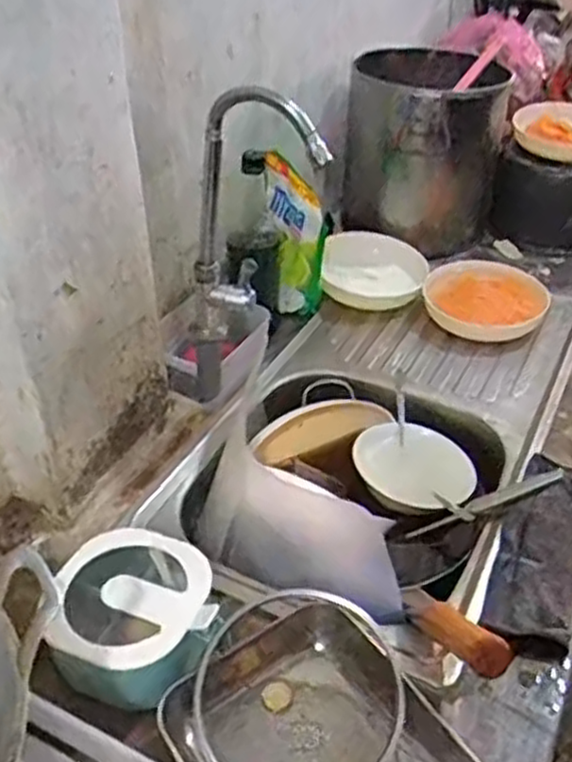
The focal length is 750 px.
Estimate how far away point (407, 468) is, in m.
0.912
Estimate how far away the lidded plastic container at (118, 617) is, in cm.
68.4
